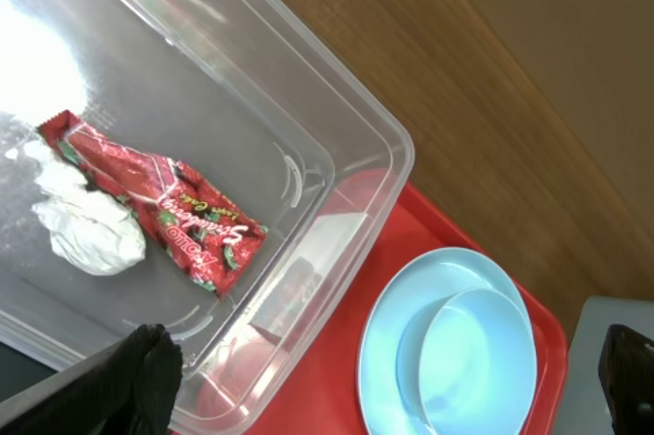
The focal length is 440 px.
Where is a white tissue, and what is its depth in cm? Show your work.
Pixel: (98, 239)
Edge pixels: (51, 243), (92, 191)
Size in the image = sqrt((92 - 51)**2 + (243 - 191)**2) = 66 px
True size ~ 3.3 cm
Distance from the camera = focal length * true size / size in the image = 440 * 3.3 / 66 = 22.0 cm
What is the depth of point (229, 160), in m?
0.302
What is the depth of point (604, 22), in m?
0.427
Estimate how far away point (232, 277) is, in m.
0.279
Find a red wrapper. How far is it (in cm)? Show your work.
Pixel: (201, 226)
Edge pixels: (61, 113), (244, 268)
Size in the image = sqrt((244 - 61)**2 + (268 - 113)**2) = 240 px
True size ~ 13.5 cm
Distance from the camera = focal length * true size / size in the image = 440 * 13.5 / 240 = 24.8 cm
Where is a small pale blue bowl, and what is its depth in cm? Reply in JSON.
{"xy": [466, 362], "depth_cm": 38.3}
